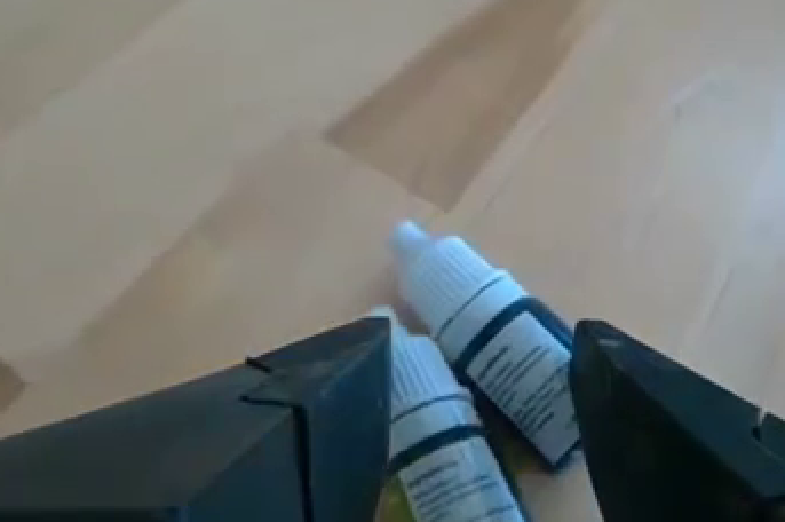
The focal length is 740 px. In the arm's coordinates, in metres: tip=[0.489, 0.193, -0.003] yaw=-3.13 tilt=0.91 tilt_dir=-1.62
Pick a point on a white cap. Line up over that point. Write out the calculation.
White cap: pixel (445, 271)
Spot straight below the gripper: (492, 350)
Error right in the picture ≈ -0.008 m
Error up in the picture ≈ 0.007 m
Picture right, in the arm's axes = (cos(yaw), sin(yaw)) = (cos(-3.13), sin(-3.13)) = (-1.000, -0.012)
Picture up, in the arm's axes = (-sin(yaw), cos(yaw)) = (0.012, -1.000)
Move = error right × picture right + error up × picture up = -0.008 × (-1.000, -0.012) + 0.007 × (0.012, -1.000) = (0.008, -0.007) m
Target = tip + move = (0.489, 0.193) + (0.008, -0.007) = (0.497, 0.186) m
Distance to move = √(0.008² + (-0.007)²) = 0.011 m
Lined up before moving (within 0.02 m)? 0.011 < 0.02, so yes
